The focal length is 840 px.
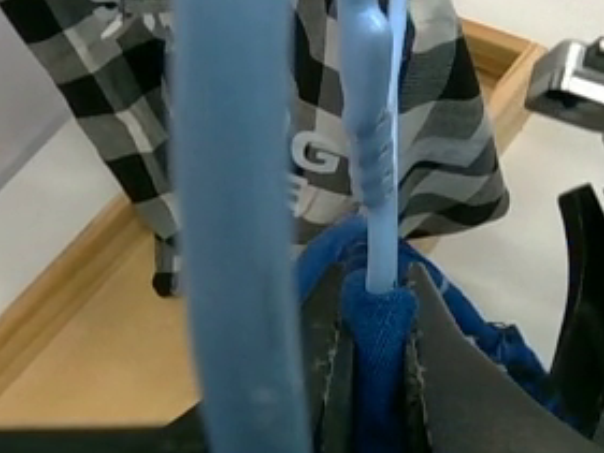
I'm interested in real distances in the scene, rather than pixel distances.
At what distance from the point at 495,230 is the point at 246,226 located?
62.1 cm

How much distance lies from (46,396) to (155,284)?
118 millimetres

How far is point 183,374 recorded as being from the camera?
653mm

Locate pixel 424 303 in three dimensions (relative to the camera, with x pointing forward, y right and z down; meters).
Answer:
(0.121, 0.018, 0.011)

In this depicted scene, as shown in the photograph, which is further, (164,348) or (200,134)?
(164,348)

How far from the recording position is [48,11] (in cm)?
59.3

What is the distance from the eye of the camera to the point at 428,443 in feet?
0.247

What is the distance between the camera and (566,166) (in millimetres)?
669

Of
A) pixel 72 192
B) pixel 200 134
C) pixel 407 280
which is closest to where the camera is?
pixel 200 134

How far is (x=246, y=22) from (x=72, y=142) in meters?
0.829

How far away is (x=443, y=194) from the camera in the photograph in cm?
49.6

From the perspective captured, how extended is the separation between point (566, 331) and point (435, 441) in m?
0.308

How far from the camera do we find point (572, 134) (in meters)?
0.686

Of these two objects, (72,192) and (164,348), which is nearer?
(164,348)

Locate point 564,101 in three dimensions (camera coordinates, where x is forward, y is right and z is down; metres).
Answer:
(0.342, 0.110, -0.052)

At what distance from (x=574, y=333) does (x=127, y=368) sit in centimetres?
40.5

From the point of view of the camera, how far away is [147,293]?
0.706m

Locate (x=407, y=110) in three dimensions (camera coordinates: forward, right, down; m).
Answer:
(0.387, 0.049, -0.054)

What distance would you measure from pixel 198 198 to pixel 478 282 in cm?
59.9

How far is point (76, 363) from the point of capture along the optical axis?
0.684m

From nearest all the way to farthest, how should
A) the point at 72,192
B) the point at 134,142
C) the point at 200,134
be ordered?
the point at 200,134
the point at 134,142
the point at 72,192

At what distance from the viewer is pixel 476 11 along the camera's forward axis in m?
0.800

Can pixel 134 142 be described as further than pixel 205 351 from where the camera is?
Yes
